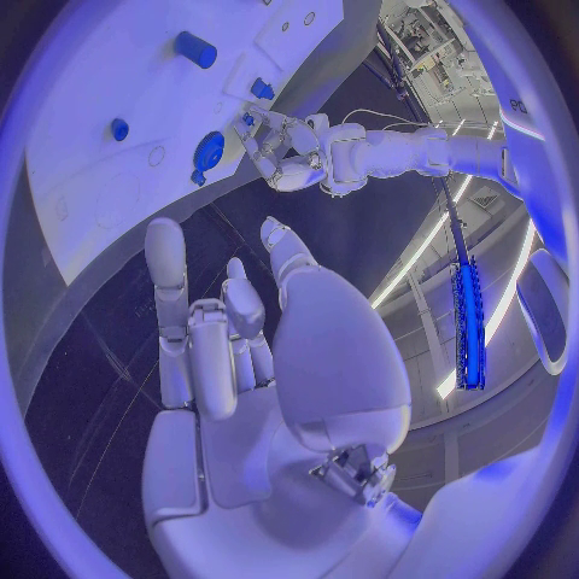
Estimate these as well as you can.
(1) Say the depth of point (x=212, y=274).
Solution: 81.6 cm
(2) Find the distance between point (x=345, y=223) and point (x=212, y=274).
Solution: 79.6 cm
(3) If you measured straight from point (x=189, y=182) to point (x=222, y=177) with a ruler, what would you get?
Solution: 12.3 cm
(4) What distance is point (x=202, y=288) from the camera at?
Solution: 76.3 cm
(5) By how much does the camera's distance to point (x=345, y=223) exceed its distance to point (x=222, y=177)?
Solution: 56.7 cm
